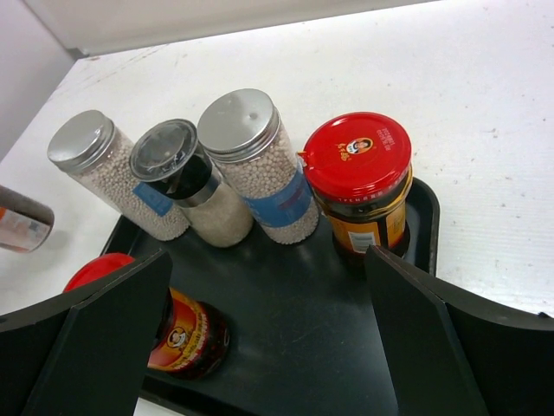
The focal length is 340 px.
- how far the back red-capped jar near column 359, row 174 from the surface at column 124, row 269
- approx. 0.134 metres
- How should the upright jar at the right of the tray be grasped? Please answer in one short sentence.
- Grip it firmly around its sides below the lid and keep it upright while lifting.
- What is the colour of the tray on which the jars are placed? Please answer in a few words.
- Black.
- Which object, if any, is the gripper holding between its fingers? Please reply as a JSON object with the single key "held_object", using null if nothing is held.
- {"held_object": null}
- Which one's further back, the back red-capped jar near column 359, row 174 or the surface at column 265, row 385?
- the surface at column 265, row 385
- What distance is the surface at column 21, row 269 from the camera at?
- approx. 0.444 metres
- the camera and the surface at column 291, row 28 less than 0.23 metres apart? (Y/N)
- N
